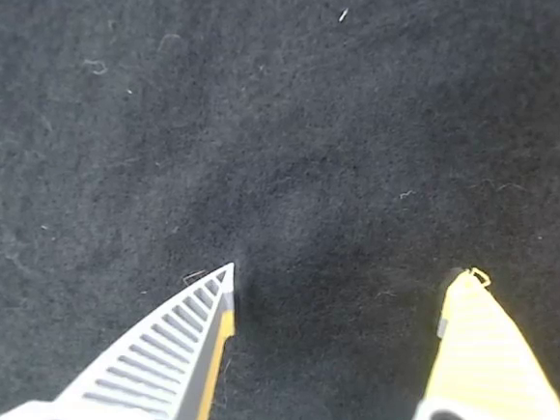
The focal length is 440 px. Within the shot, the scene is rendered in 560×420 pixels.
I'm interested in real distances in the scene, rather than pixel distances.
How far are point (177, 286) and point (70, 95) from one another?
0.199 ft

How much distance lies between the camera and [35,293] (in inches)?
4.91

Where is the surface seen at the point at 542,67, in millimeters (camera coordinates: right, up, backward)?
(72, 39, -124)

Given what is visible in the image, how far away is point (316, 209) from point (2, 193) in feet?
0.291

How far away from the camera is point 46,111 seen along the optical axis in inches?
4.69

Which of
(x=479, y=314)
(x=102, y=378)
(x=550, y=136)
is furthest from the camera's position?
(x=550, y=136)

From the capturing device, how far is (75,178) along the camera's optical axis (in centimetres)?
12.1

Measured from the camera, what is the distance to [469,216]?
12.8 centimetres

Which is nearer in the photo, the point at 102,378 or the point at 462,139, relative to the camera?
the point at 102,378

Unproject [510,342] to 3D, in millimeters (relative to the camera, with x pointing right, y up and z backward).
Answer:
(49, -28, -97)

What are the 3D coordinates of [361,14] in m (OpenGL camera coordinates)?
(0.022, 0.053, -0.121)

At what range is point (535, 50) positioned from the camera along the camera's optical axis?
0.124m

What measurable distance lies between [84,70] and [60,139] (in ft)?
0.065

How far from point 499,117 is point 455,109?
0.041 feet

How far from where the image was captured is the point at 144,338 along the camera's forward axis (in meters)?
0.095

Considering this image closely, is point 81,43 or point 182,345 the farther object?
point 81,43

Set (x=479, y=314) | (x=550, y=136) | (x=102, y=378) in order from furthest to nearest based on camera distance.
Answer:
(x=550, y=136) → (x=479, y=314) → (x=102, y=378)

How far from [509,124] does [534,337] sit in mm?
63

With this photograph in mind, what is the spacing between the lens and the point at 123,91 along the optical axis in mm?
120

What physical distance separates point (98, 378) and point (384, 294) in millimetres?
81

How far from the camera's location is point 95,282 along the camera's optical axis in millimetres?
125

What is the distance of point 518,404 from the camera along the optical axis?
0.081 m

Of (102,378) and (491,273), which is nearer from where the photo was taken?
(102,378)
